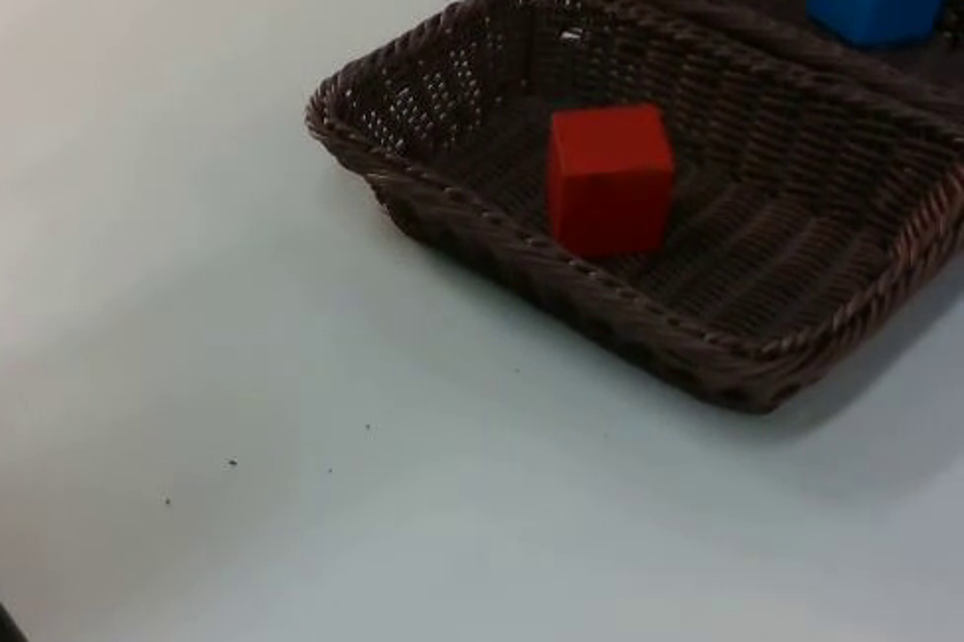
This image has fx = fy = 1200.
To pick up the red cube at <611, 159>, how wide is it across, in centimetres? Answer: 5.6
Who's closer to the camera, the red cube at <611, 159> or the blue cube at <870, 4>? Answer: red cube
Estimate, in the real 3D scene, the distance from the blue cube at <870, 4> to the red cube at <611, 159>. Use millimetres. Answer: 221
